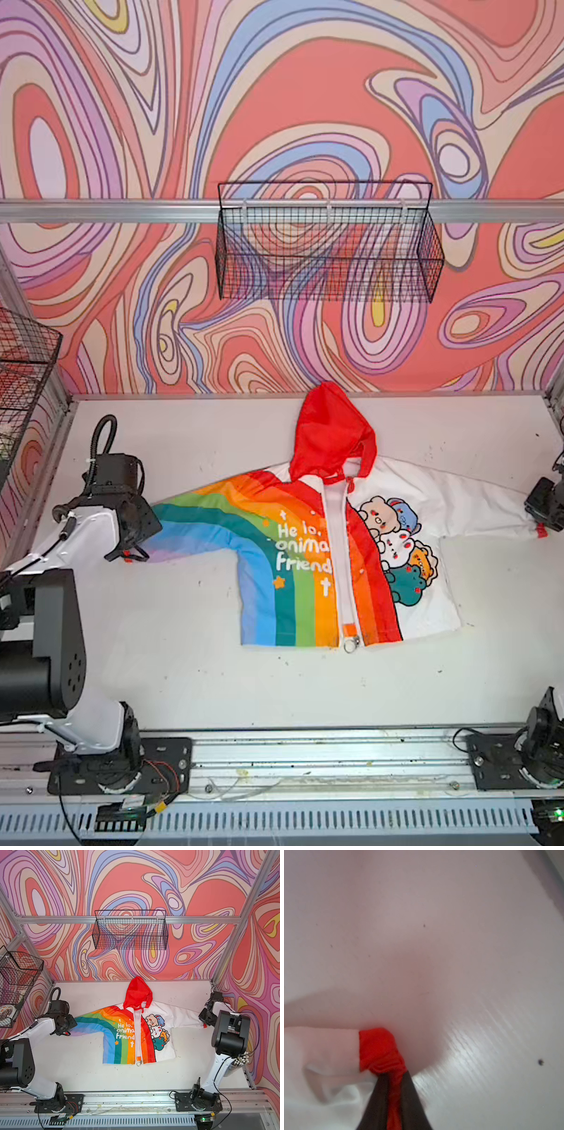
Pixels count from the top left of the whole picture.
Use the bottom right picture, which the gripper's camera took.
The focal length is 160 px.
Question: What's the distance from my viewpoint to the surface at (327,931)? In mm, please.
Answer: That's 79 millimetres.

Question: the depth at the surface at (561,964)? In mm, please.
Answer: 95 millimetres.

Question: Find the depth of the surface at (292,1117). In mm, please.
Answer: The surface at (292,1117) sits about 81 millimetres away.

Question: In this picture, how far from the camera is the surface at (343,915)? In mm, please.
Answer: Somewhere near 79 millimetres.

Question: distance from camera to the surface at (433,913)? In mm, please.
Answer: Its depth is about 84 millimetres.

Question: Taking depth into account, what's the distance between the surface at (433,913) and the surface at (520,903)? In mm, please.
Answer: ~43 millimetres

